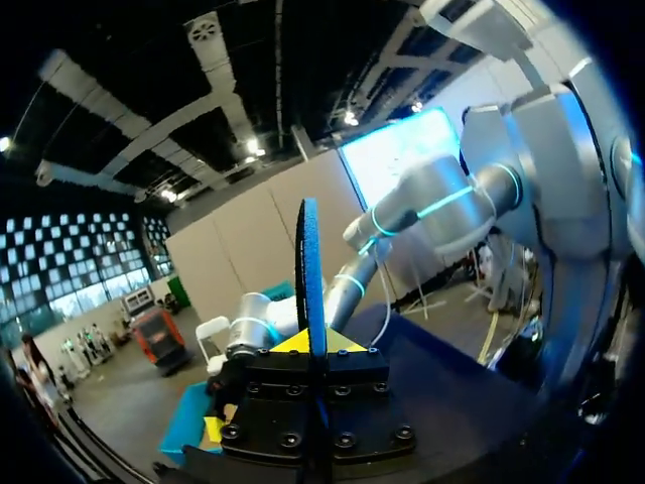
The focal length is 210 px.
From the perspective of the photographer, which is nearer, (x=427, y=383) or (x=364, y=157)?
(x=427, y=383)

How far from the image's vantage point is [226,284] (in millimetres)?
2319

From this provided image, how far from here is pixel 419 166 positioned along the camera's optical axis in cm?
30.9

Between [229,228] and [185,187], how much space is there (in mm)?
7040

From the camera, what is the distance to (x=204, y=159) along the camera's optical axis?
6.521 meters

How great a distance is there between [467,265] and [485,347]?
1.399 meters

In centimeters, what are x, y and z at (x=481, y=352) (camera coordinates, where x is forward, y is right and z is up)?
(107.6, 116.4, -76.3)

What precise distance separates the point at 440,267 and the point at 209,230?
2862mm

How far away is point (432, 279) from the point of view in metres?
2.367

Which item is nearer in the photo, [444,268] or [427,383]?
[427,383]

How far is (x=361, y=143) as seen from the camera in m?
1.750

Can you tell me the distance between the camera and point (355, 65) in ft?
14.906

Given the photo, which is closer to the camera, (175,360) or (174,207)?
(175,360)

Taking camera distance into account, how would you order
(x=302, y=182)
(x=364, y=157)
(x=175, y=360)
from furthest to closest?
(x=175, y=360), (x=302, y=182), (x=364, y=157)

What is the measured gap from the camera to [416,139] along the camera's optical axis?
1545 millimetres

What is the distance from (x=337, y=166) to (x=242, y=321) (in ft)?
6.385

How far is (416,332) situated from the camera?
0.697m

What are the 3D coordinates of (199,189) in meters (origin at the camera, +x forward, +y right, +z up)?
(7.397, -4.920, 2.351)

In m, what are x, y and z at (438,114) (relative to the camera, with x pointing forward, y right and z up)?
(1.367, 1.020, 1.145)

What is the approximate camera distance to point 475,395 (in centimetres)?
31.7

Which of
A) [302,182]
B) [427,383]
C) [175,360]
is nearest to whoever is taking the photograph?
[427,383]

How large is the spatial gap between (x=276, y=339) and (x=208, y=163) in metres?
8.281

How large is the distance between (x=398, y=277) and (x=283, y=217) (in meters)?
1.435
